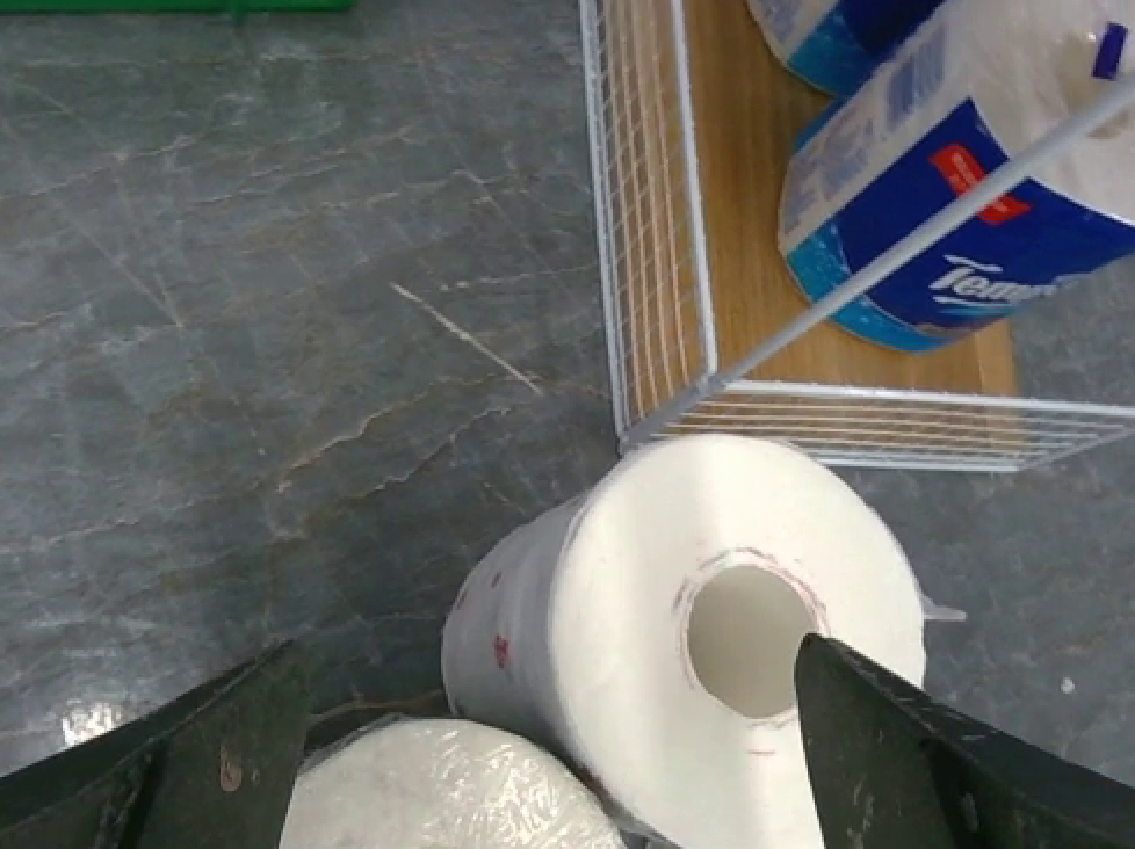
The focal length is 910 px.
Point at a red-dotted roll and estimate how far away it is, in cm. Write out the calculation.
Position in the image: (699, 627)
Endpoints: (594, 789), (808, 458)
Apparent size = sqrt((808 - 594)^2 + (789 - 458)^2) = 394 px
True size: about 10.3 cm
Distance = focal length * true size / apparent size = 910 * 10.3 / 394 = 23.8 cm
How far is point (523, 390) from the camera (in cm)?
34.6
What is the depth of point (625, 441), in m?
0.345
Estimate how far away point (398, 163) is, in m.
0.343
